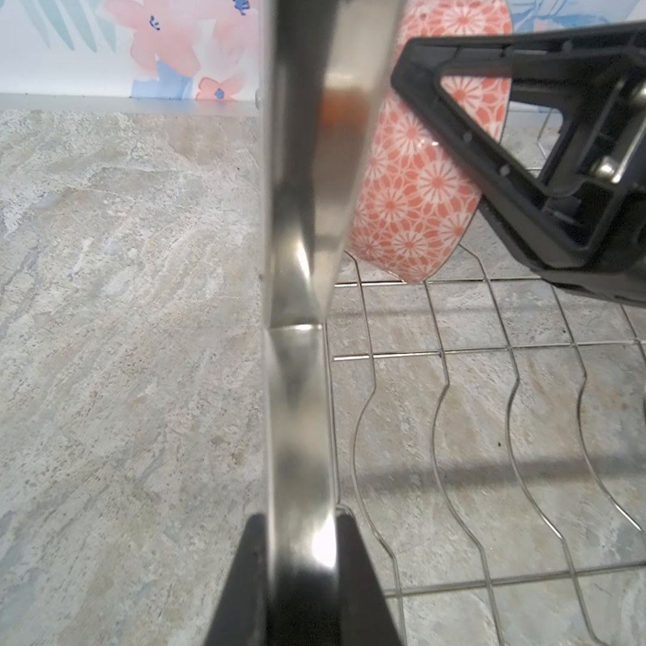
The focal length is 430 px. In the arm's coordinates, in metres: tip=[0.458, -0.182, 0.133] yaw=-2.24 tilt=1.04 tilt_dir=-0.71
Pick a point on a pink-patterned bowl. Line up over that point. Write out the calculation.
Pink-patterned bowl: at (419, 198)
Where the gripper would land: (308, 539)
Error right in the picture ≈ 0.040 m
Error up in the picture ≈ 0.098 m
Picture right, in the arm's axes = (cos(yaw), sin(yaw)) = (cos(-2.24), sin(-2.24)) = (-0.620, -0.784)
Picture up, in the arm's axes = (-sin(yaw), cos(yaw)) = (0.784, -0.620)
Move = error right · picture right + error up · picture up = 0.040 · (-0.620, -0.784) + 0.098 · (0.784, -0.620) = (0.052, -0.092) m
Target = tip + move = (0.458, -0.182) + (0.052, -0.092) = (0.510, -0.274) m
Length of the move = √(0.052² + (-0.092)²) = 0.106 m
Lined up before moving (within 0.02 m)? 0.106 ≥ 0.02, so no
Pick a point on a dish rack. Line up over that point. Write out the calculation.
Dish rack: at (566, 532)
Where the gripper would land: (308, 539)
Error right in the picture ≈ 0.139 m
Error up in the picture ≈ 0.013 m
Picture right, in the arm's axes = (cos(yaw), sin(yaw)) = (cos(-2.24), sin(-2.24)) = (-0.620, -0.784)
Picture up, in the arm's axes = (-sin(yaw), cos(yaw)) = (0.784, -0.620)
Move = error right · picture right + error up · picture up = 0.139 · (-0.620, -0.784) + 0.013 · (0.784, -0.620) = (-0.076, -0.117) m
Target = tip + move = (0.458, -0.182) + (-0.076, -0.117) = (0.382, -0.299) m
Length of the move = √((-0.076)² + (-0.117)²) = 0.140 m
Lined up before moving (within 0.02 m)? 0.140 ≥ 0.02, so no
